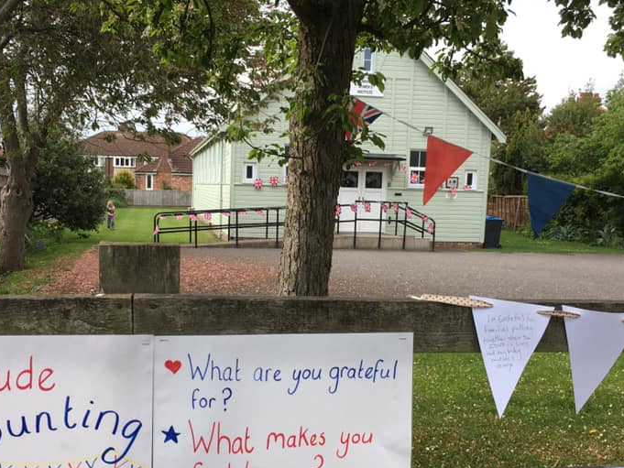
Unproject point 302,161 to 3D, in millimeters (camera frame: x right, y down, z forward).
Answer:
(-61, -462, 4161)

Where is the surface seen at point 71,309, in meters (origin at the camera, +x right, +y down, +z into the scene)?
(-0.71, 0.22, 1.85)

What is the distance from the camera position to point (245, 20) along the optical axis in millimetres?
9321

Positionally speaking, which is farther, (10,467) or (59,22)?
(59,22)

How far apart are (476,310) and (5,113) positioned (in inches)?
436

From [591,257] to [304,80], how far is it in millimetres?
18015

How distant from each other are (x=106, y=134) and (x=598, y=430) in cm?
812

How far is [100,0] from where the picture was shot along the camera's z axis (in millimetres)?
5651

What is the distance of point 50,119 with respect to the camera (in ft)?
34.5

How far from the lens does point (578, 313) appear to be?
2241mm

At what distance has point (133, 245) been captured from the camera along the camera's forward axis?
202cm

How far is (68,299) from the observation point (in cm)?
185

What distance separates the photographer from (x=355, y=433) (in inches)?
81.6

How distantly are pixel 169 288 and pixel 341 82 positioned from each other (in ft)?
7.96

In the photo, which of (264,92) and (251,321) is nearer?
(251,321)

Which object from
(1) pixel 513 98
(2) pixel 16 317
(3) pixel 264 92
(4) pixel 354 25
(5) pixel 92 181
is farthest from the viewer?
(1) pixel 513 98

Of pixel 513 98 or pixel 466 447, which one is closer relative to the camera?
pixel 466 447

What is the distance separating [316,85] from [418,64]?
1872 cm

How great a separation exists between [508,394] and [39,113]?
11232 mm

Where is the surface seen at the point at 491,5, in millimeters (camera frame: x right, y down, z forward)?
(1213, -1542, 4520)

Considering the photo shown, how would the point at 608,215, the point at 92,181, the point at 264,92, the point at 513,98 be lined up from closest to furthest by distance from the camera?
the point at 264,92
the point at 92,181
the point at 608,215
the point at 513,98

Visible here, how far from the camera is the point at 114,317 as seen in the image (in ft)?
6.17

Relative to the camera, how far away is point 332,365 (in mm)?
2024
